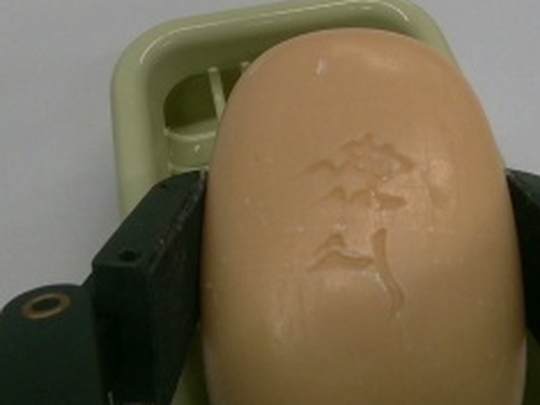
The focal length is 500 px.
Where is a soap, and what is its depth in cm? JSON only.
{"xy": [359, 286], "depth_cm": 7.3}
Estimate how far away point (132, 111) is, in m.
0.118
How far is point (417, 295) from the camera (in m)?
0.073
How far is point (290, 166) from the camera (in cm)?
8.1
